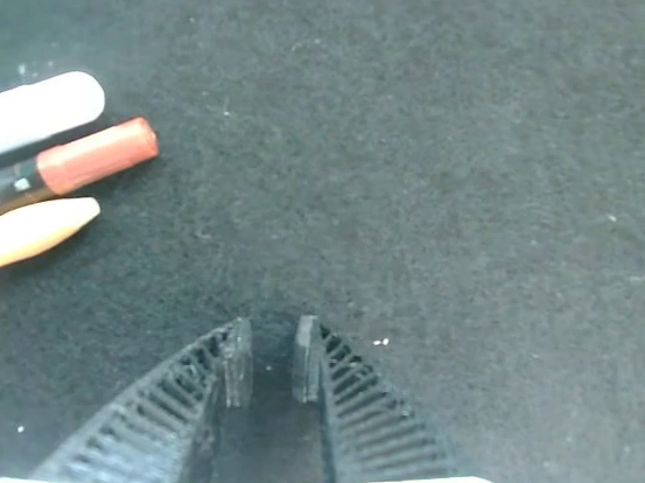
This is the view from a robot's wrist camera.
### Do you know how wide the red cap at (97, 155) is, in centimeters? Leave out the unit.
1.1

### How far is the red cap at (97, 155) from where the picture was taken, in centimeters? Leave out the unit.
13.1

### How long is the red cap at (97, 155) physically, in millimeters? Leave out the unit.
30

